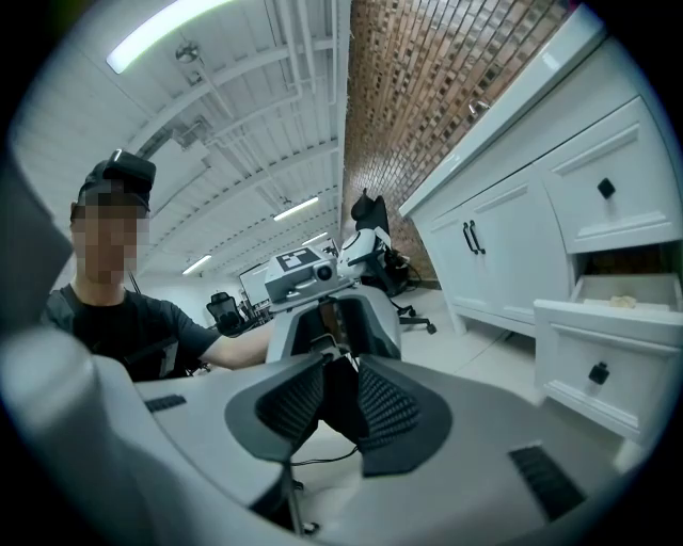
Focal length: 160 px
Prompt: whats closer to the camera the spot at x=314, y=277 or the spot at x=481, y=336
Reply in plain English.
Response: Looking at the spot at x=314, y=277 and the spot at x=481, y=336, the camera sits closer to the spot at x=314, y=277.

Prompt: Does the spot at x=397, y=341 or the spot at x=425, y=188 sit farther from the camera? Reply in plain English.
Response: Given the spot at x=397, y=341 and the spot at x=425, y=188, the farther one from the lens is the spot at x=425, y=188.

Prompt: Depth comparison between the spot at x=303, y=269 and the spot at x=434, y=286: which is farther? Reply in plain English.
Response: Comparing the spot at x=434, y=286 and the spot at x=303, y=269, the more distant object is the spot at x=434, y=286.

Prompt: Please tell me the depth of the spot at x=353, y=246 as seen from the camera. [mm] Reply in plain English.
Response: The image puts the spot at x=353, y=246 at a depth of 1005 millimeters.

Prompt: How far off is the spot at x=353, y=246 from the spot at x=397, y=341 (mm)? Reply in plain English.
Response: In the real scene, the spot at x=397, y=341 and the spot at x=353, y=246 are separated by 935 millimeters, point to point.

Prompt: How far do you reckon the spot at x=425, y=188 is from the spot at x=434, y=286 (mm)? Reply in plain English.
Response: The distance from the spot at x=425, y=188 to the spot at x=434, y=286 is 1301 millimeters.

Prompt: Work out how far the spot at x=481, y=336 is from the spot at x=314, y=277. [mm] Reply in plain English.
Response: The spot at x=481, y=336 and the spot at x=314, y=277 are 916 millimeters apart.

